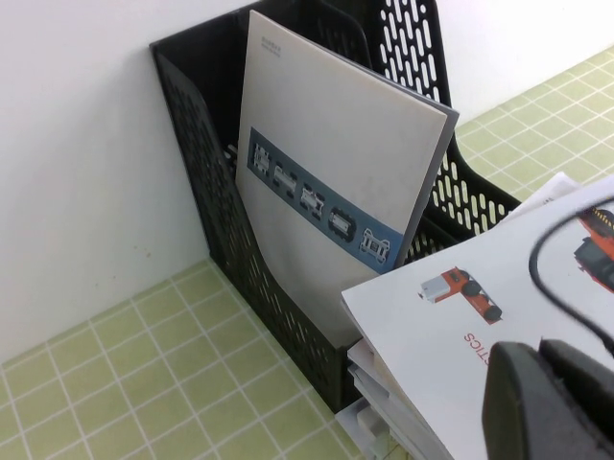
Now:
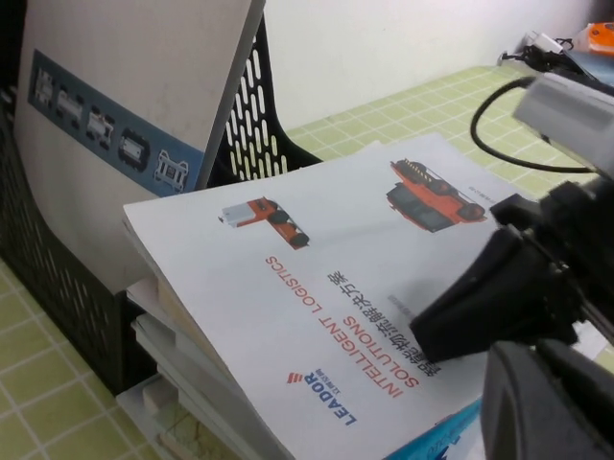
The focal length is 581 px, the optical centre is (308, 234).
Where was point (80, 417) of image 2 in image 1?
[307, 425]
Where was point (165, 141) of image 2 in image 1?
[369, 222]
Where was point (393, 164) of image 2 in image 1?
[580, 214]
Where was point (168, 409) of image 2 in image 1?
[383, 440]
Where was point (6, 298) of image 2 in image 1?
[237, 316]
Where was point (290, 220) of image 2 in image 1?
[482, 292]
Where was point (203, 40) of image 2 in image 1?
[402, 145]
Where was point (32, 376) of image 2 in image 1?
[266, 387]
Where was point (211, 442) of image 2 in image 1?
out of view
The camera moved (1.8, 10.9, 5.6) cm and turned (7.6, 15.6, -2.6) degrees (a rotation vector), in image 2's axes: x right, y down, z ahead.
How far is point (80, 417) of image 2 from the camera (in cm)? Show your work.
Same point in image 1: (307, 425)
Lens distortion: small
Corrected for the turn = (307, 425) rotated by (-7.6, -15.6, 2.6) degrees = (128, 522)
Parallax in y = 522 − 417 = 105 px
Pixels from centre = 522 − 234 = 288 px
Depth = (focal length × move down − pixels from centre × move ahead) / parallax = (581 × 10.9 − 288 × 5.6) / 105 = (6332.9 − 1612.8) / 105 = 4720.1 / 105 = 45.0 cm
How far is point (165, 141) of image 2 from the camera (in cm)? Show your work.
Same point in image 1: (369, 222)
Lens distortion: small
Corrected for the turn = (369, 222) rotated by (-7.6, -15.6, 2.6) degrees = (208, 299)
Parallax in y = 299 − 141 = 158 px
Pixels from centre = 299 − 234 = 65 px
Depth = (focal length × move down − pixels from centre × move ahead) / parallax = (581 × 10.9 − 65 × 5.6) / 158 = (6332.9 − 364) / 158 = 5968.9 / 158 = 37.8 cm
